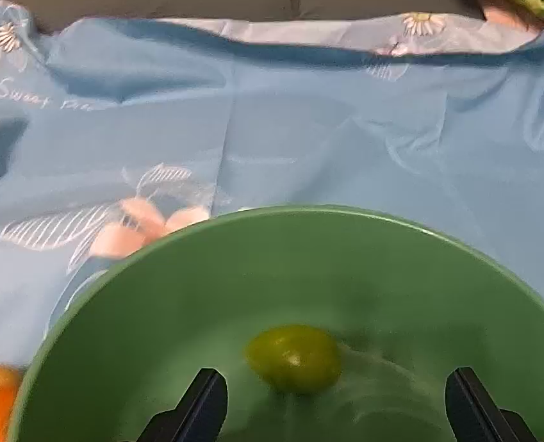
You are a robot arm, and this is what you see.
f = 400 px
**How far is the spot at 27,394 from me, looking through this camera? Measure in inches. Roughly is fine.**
4 in

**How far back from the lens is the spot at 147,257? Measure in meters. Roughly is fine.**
0.15 m

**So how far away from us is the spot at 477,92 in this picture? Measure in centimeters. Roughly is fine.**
41 cm

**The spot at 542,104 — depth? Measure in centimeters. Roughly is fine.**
42 cm

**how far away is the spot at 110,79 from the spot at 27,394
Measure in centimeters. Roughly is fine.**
45 cm

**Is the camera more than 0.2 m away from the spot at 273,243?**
No

